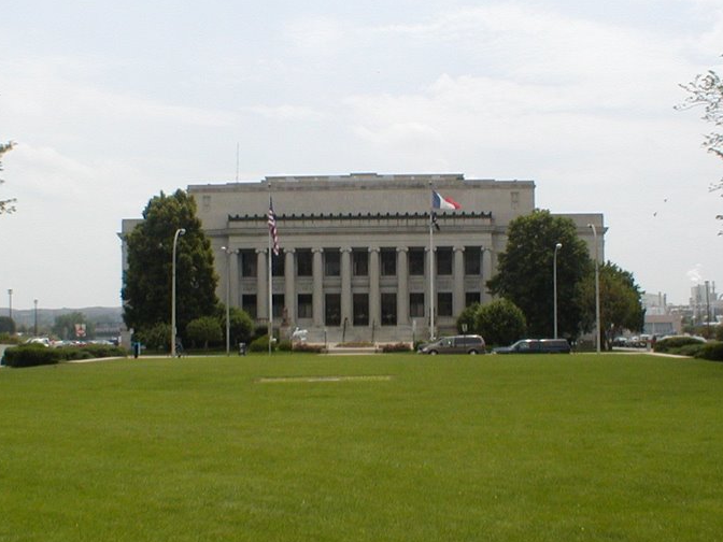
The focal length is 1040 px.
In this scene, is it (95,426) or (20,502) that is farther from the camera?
(95,426)

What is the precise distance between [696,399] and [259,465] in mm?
15684

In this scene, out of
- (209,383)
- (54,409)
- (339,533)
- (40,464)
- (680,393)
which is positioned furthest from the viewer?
(209,383)

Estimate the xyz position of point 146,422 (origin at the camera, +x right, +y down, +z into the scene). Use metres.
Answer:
(-4.35, 3.07, 20.90)

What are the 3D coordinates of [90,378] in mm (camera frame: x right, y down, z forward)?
(-10427, 4130, 39767)

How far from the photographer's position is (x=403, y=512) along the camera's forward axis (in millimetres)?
11149

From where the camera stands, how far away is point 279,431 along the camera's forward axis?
18802 millimetres

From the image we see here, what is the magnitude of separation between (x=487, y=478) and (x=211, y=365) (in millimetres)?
38263

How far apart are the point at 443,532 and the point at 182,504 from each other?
3.17 metres

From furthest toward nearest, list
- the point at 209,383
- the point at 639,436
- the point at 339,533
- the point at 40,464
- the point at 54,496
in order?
the point at 209,383, the point at 639,436, the point at 40,464, the point at 54,496, the point at 339,533

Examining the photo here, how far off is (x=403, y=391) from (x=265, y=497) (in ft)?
58.5

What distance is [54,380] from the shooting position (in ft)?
127

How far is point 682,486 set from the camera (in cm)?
1263

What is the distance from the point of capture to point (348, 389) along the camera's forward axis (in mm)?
30724

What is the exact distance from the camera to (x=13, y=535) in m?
10.1

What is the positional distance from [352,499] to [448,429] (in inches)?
290

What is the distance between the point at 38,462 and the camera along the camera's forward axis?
1477cm

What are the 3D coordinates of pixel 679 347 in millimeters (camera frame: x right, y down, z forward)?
(20966, 5085, 68392)

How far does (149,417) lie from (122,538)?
12.2m

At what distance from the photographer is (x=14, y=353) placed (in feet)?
191

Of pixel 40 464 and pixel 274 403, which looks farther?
pixel 274 403

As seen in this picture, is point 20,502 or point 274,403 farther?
point 274,403

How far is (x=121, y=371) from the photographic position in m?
44.7
